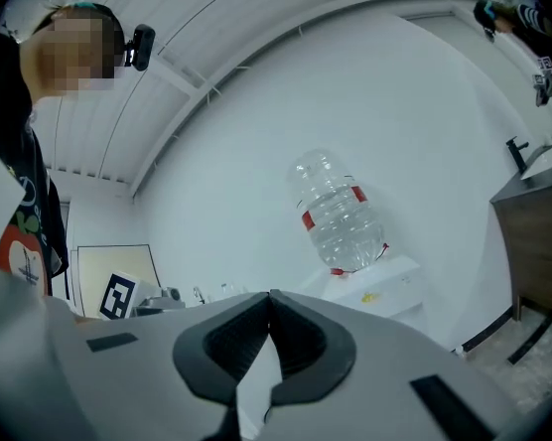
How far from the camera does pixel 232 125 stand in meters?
1.08

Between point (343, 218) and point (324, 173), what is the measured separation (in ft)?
0.54

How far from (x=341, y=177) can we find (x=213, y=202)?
3.073ft

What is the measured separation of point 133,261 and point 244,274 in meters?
1.60

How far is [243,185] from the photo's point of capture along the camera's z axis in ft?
3.22

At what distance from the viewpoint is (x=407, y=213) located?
57.7 cm

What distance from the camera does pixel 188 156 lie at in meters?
1.32

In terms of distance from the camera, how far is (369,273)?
15.75 inches

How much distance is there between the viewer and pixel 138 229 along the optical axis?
168.4 cm

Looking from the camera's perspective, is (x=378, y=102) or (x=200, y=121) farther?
(x=200, y=121)

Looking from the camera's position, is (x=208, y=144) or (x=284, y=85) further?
(x=208, y=144)

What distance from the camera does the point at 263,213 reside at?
903mm

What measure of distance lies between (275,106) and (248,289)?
1269 mm

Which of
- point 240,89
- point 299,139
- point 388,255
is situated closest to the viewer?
point 388,255

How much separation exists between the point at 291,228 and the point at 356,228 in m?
0.42

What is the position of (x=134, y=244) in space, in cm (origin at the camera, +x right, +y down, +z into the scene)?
(-185.4, 33.4, 150.5)

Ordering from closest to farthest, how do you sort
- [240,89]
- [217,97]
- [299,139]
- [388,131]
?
[388,131] < [299,139] < [240,89] < [217,97]

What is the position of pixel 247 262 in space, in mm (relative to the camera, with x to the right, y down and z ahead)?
(-180, 271, 930)

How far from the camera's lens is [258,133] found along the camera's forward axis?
3.142ft

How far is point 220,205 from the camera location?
1062 millimetres

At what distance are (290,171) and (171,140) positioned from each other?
1865 mm

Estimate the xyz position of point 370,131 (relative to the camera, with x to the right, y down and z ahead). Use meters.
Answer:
(0.508, -0.468, 0.654)

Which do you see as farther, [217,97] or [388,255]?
[217,97]
